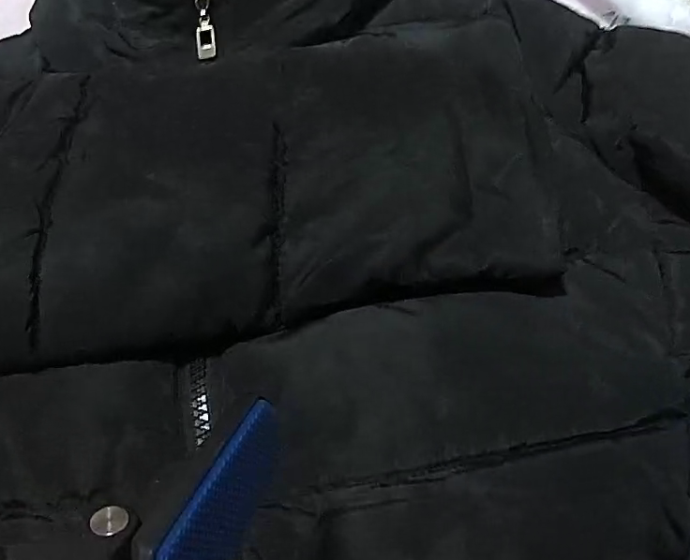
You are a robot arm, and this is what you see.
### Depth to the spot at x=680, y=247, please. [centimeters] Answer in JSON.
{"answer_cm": 21.8}

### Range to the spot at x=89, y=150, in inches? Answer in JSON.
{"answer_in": 8.9}

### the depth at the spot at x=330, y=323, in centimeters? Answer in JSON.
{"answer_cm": 20.3}

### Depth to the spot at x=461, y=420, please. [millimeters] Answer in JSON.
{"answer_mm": 177}

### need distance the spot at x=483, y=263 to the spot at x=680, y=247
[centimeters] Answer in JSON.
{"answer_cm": 9.2}

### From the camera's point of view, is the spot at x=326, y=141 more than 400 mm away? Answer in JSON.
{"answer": false}

